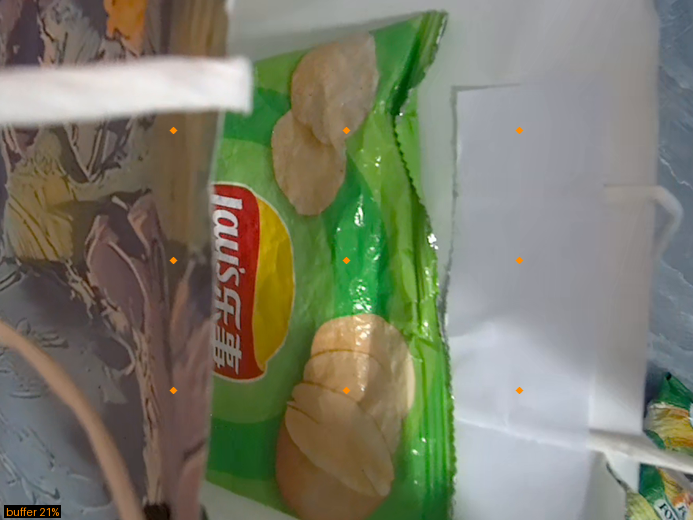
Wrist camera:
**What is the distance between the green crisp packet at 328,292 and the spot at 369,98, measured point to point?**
55 mm

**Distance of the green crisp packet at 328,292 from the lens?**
166 mm

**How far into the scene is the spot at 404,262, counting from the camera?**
166 mm

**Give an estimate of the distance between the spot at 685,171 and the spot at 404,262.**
560 mm

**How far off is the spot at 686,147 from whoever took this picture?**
642 mm

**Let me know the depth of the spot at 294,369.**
166 mm

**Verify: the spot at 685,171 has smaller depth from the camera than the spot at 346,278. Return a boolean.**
false

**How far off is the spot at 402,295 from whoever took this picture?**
167 mm

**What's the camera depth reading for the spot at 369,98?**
162 mm

